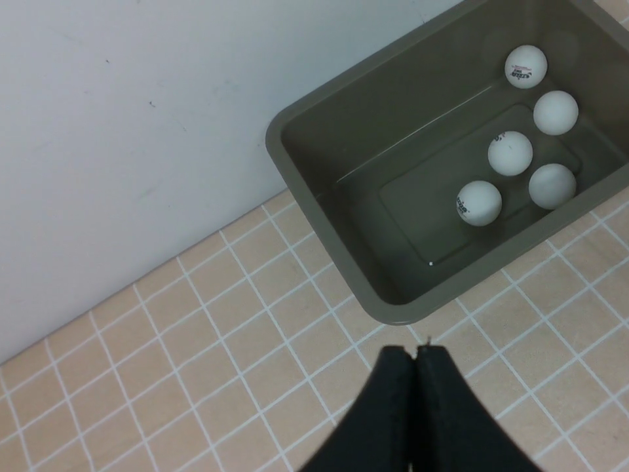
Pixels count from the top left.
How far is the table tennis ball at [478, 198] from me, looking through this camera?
Around 51.3 centimetres.
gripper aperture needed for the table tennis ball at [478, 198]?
Best guess: 3.9 centimetres.
